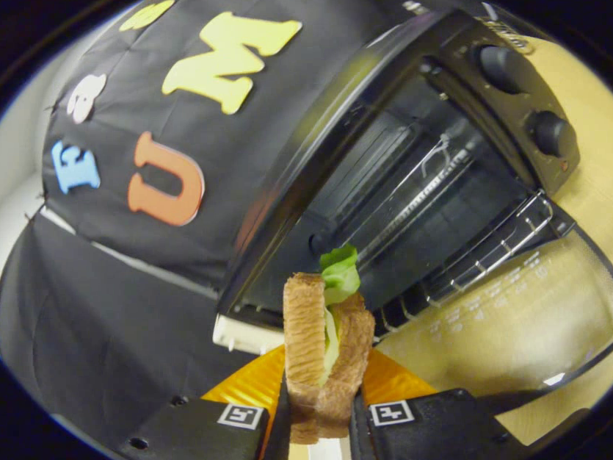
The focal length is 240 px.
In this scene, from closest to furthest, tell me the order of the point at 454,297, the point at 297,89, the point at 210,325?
the point at 454,297
the point at 297,89
the point at 210,325

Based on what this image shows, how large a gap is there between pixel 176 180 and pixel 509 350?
802 mm

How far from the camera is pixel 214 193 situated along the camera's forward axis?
639mm

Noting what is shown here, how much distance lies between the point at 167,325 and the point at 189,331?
0.083m

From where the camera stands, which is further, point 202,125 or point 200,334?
point 200,334

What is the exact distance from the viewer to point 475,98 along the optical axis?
0.079m

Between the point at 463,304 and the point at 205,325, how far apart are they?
0.787m

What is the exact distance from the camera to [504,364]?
116 mm

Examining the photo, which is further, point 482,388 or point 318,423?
point 482,388

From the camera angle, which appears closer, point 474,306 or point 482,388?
point 482,388

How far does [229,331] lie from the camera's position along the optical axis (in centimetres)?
40.3

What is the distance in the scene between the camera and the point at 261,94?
0.479m

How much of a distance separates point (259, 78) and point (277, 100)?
0.280 ft

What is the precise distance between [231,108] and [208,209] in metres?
0.336

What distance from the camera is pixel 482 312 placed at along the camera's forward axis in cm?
17.3

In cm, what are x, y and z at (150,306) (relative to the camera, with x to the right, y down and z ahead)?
(-54.8, 28.4, 66.9)

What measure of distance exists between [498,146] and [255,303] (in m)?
0.238

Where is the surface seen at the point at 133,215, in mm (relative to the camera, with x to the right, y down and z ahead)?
(-627, -77, 705)

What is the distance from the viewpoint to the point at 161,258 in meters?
0.793

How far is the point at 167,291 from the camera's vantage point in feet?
2.388

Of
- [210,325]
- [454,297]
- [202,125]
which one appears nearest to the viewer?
[454,297]

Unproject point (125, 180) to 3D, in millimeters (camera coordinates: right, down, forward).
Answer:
(-622, -214, 635)

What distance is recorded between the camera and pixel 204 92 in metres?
0.483
